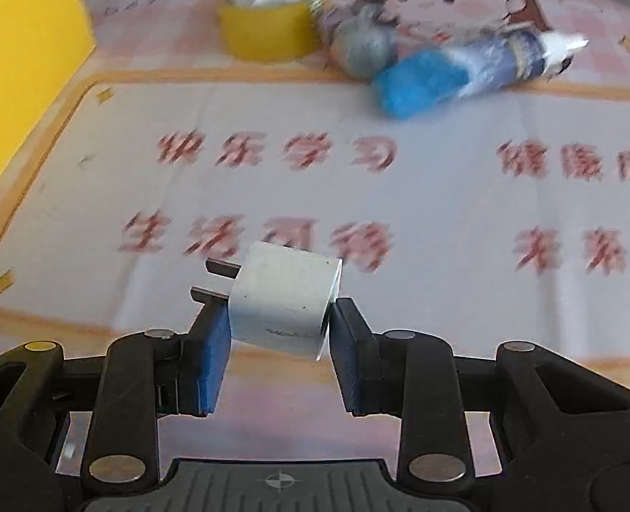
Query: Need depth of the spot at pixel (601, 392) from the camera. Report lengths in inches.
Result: 3.0 in
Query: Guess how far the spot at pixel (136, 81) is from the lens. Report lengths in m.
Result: 0.348 m
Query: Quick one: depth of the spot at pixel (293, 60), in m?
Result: 0.348 m
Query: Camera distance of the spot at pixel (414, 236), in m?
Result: 0.260 m
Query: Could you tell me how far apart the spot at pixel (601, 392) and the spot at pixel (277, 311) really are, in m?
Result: 0.082 m
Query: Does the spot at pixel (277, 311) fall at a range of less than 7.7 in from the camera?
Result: yes
